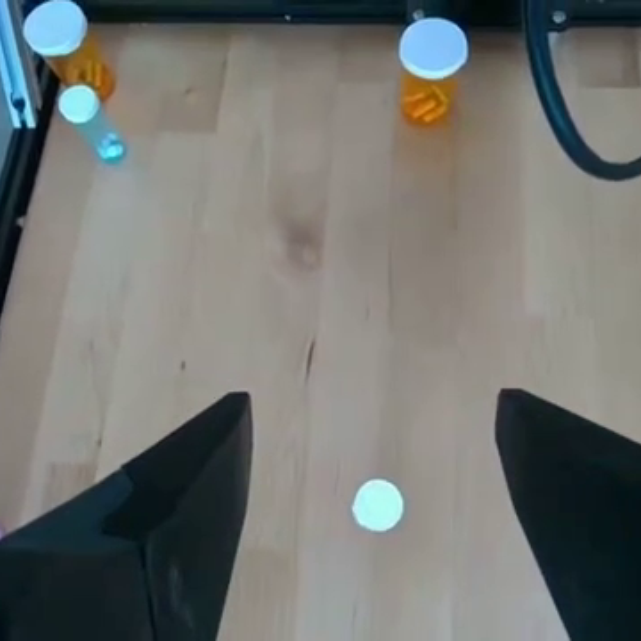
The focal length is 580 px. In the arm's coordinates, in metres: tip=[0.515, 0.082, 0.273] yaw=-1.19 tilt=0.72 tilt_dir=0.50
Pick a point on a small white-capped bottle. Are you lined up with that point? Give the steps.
Small white-capped bottle: at (380, 508)
Where the gripper would land, going straight down: (389, 489)
Gap right in the image ≈ -0.005 m
Gap up in the image ≈ -0.010 m
Image right, in the arm's axes = (cos(yaw), sin(yaw)) = (cos(-1.19), sin(-1.19)) = (0.372, -0.928)
Image up, in the arm's axes = (-sin(yaw), cos(yaw)) = (0.928, 0.372)
Move = gap right · image right + gap up · image up = -0.005 · (0.372, -0.928) + (-0.010) · (0.928, 0.372) = (-0.011, 0.001) m
New position = tip + move = (0.515, 0.082) + (-0.011, 0.001) = (0.504, 0.083) m
Distance to move = √((-0.011)² + 0.001²) = 0.011 m
Lined up (within 0.02 m)? 0.011 < 0.02, so yes
